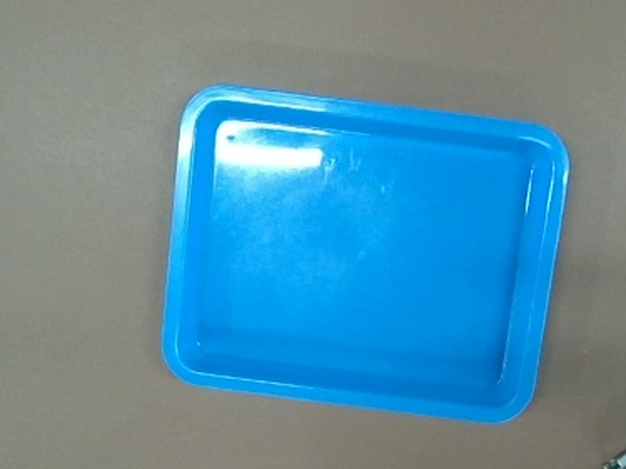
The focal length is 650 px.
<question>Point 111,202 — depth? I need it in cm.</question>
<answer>Roughly 61.7 cm.</answer>
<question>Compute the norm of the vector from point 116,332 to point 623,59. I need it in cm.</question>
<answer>Approximately 52.7 cm.</answer>
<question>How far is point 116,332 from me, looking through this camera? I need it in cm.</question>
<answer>About 62.5 cm from the camera.</answer>
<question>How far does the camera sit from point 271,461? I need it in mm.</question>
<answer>616 mm or so.</answer>
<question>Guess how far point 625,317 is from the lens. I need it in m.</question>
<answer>Somewhere near 0.569 m.</answer>
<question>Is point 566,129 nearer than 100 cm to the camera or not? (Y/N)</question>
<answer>Y.</answer>
